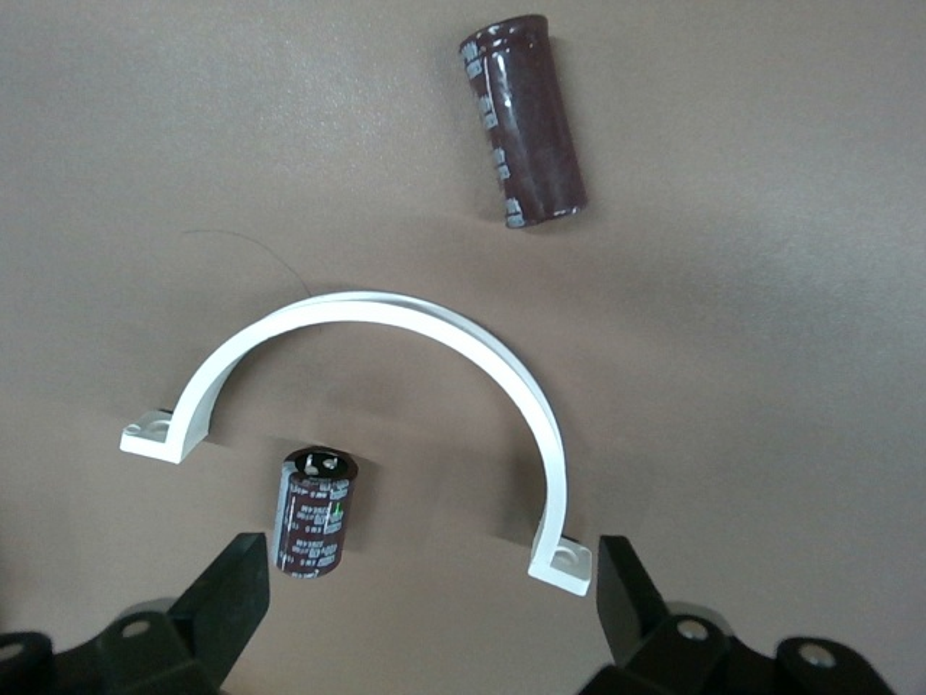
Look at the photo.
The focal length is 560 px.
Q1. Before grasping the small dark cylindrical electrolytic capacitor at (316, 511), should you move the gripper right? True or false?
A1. false

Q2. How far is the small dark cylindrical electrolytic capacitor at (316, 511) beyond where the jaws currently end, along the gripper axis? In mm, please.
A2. 56 millimetres

